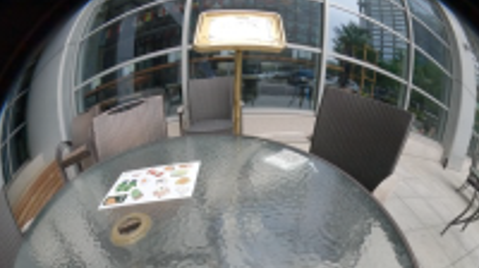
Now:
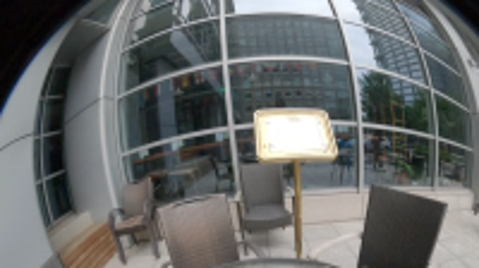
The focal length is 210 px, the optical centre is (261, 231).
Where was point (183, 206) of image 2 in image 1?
[117, 112]
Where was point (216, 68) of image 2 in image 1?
[180, 0]
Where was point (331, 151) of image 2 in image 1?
[279, 43]
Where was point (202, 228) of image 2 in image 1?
[134, 132]
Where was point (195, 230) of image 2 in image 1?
[126, 135]
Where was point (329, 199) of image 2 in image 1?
[283, 120]
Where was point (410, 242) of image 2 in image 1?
[369, 148]
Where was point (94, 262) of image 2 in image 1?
[44, 201]
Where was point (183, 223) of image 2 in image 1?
[115, 129]
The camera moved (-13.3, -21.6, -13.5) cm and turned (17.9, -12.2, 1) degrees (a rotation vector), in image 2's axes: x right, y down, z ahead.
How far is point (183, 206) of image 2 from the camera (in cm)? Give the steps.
Match in image 1: (117, 112)
Lens distortion: too large to triangulate
Depth by eye ≈ 137.1 cm
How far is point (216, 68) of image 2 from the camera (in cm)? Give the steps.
Match in image 1: (180, 0)
Lens distortion: too large to triangulate
Depth by eye ≈ 222.4 cm
